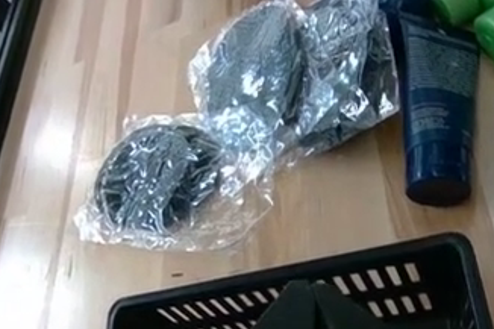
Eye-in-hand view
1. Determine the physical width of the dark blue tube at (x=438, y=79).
~1.3 in.
